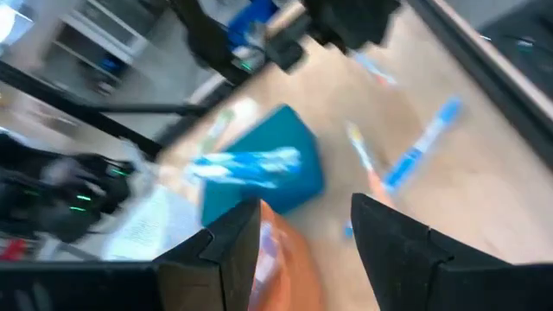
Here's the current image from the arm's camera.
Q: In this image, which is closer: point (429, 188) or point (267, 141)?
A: Point (429, 188).
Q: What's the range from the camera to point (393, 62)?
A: 395 millimeters.
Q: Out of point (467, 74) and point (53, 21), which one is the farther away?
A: Point (53, 21).
